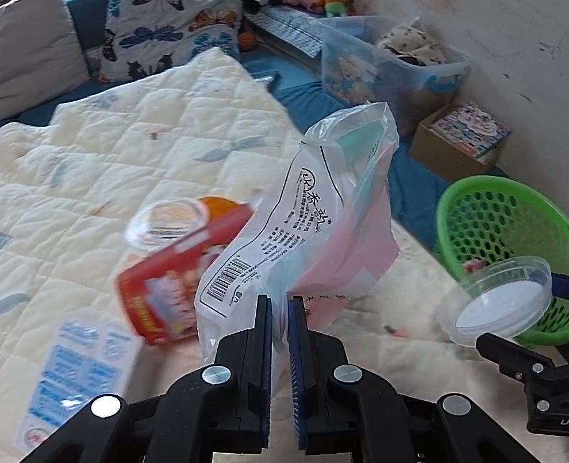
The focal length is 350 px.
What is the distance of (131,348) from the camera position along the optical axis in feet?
0.63

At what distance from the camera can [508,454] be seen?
0.05 metres

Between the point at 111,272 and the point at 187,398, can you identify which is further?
the point at 111,272

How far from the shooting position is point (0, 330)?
0.22 meters

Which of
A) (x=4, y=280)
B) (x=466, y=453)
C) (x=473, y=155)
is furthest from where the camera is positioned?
(x=473, y=155)

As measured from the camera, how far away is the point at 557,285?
21.0 cm

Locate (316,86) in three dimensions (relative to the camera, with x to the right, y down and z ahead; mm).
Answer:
(115, -499, 1150)

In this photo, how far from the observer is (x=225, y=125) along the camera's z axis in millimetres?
421

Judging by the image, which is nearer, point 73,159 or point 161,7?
point 73,159

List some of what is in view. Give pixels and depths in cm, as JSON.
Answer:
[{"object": "bed", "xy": [46, 201], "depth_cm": 32.2}, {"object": "thin soft plastic bag", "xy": [311, 229], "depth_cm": 13.2}]

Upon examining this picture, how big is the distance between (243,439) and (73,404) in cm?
16.3

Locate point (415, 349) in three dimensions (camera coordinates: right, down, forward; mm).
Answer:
(101, 92, 250)

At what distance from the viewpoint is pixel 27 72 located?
0.98m

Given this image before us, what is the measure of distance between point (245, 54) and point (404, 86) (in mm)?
762

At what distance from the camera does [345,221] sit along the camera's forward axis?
126 mm

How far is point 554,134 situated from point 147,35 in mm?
1452

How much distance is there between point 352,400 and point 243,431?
0.02m

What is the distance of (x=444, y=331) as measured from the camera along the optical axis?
0.25 meters
